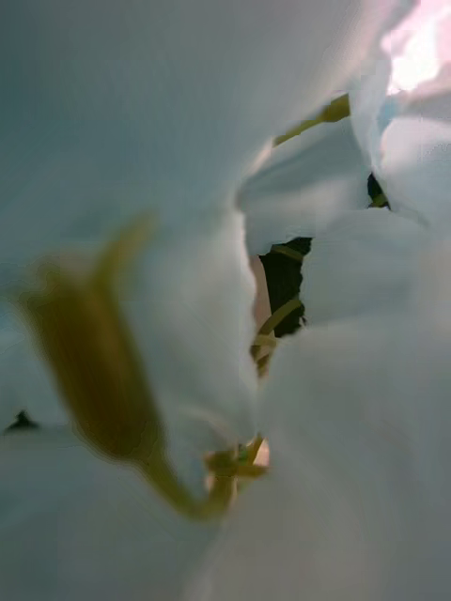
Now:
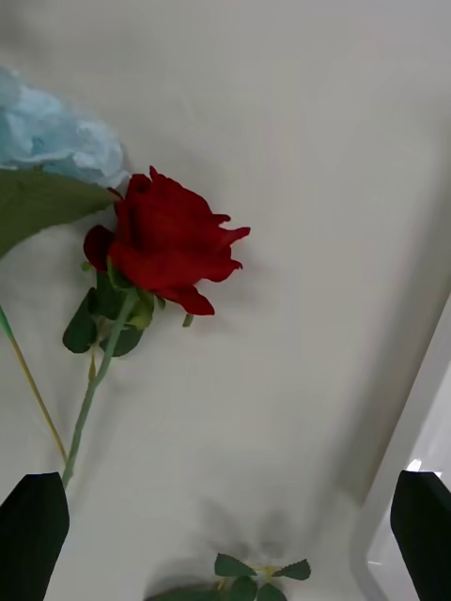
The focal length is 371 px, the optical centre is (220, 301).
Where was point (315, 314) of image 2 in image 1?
out of view
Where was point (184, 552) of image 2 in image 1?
out of view
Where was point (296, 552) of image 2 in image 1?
out of view
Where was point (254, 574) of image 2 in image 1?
out of view
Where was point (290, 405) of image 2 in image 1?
out of view
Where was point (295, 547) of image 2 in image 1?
out of view
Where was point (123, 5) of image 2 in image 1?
out of view
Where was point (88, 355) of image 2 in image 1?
out of view
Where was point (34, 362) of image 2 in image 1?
out of view
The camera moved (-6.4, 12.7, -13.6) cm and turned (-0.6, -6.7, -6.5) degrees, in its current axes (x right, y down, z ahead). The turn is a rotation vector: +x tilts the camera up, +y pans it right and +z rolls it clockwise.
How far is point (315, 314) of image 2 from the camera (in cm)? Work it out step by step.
Match in image 1: out of view, so can't triangulate
Depth ≈ 25.9 cm
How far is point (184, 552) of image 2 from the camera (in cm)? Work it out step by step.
Match in image 1: out of view, so can't triangulate
Depth ≈ 31.0 cm
